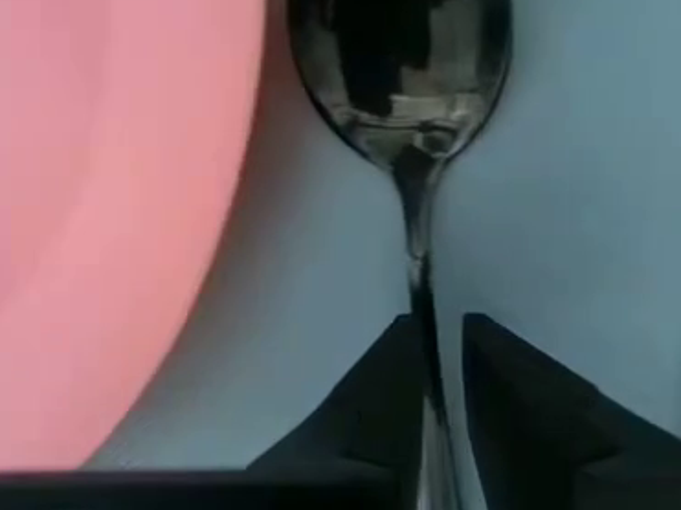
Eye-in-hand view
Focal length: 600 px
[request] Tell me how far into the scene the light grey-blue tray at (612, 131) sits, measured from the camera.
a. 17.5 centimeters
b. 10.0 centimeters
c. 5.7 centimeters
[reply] b
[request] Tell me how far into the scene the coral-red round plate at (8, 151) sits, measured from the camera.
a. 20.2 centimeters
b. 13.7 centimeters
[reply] b
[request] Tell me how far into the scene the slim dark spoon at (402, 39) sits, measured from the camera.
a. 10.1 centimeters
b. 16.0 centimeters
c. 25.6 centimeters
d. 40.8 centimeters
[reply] a
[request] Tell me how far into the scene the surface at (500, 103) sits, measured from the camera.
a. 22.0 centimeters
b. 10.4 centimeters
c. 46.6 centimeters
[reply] b
